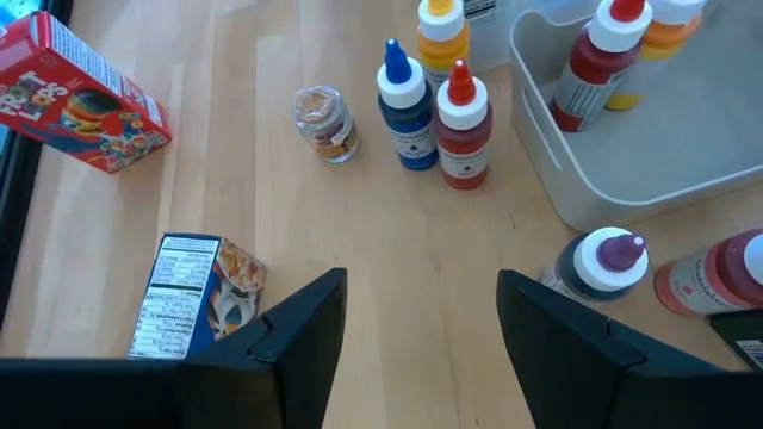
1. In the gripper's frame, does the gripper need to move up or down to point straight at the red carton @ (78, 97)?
In the end effector's frame, the vertical direction toward the red carton @ (78, 97) is up.
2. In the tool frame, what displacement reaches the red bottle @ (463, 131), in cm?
The gripper should go 3.4 centimeters right, 2.7 centimeters up and 12.7 centimeters forward.
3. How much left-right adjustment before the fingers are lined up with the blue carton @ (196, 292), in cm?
12.1 centimeters left or so.
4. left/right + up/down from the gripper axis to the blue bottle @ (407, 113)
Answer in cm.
Shift 0.3 centimeters right and 3.5 centimeters up.
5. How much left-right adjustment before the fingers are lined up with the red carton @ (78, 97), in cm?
24.5 centimeters left or so.
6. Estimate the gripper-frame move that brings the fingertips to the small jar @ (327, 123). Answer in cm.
The hand-frame displacement from the fingertips to the small jar @ (327, 123) is 5.2 centimeters left, 2.5 centimeters up and 18.7 centimeters forward.
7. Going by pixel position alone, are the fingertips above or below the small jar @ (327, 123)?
In the image, the fingertips are below the small jar @ (327, 123).
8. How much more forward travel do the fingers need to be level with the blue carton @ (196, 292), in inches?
It's 3.9 inches.
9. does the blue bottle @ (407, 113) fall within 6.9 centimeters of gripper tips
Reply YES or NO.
NO.
